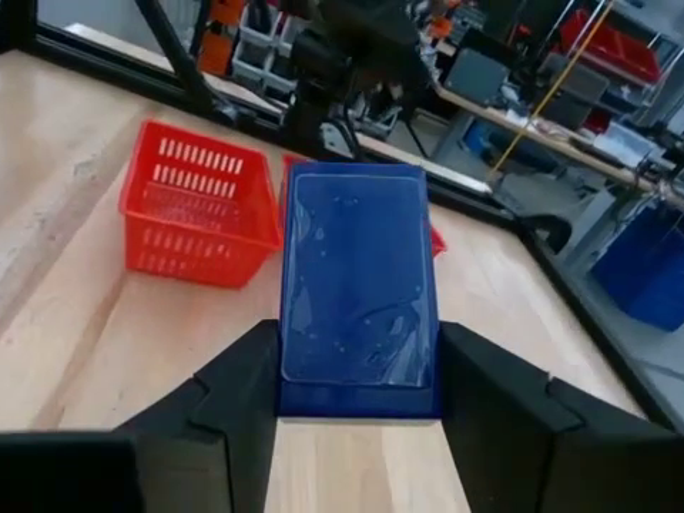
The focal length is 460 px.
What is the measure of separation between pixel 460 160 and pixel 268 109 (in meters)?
3.030

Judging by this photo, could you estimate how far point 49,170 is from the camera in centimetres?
37.1

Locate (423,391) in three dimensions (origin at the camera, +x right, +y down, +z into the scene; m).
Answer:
(0.016, 0.027, 0.092)

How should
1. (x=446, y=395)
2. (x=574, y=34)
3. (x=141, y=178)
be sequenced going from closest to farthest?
(x=446, y=395)
(x=141, y=178)
(x=574, y=34)

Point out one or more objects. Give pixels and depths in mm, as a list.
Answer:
- flat dark-blue packet (356, 285): 100 mm

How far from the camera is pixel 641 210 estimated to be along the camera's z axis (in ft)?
9.825

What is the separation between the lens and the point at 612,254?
10.306 feet

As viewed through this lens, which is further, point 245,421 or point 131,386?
point 131,386

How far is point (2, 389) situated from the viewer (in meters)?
0.220

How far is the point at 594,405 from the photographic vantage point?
67 millimetres

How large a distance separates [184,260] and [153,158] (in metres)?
0.138

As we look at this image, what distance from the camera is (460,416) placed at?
86 millimetres

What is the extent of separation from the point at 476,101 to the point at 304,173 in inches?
88.61

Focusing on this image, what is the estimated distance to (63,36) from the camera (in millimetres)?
562

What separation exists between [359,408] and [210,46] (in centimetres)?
266.8

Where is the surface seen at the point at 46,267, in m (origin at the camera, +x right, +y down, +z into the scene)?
(-0.197, 0.007, 0.292)

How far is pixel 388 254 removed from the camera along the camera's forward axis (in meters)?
0.104

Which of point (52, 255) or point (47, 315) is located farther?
point (52, 255)
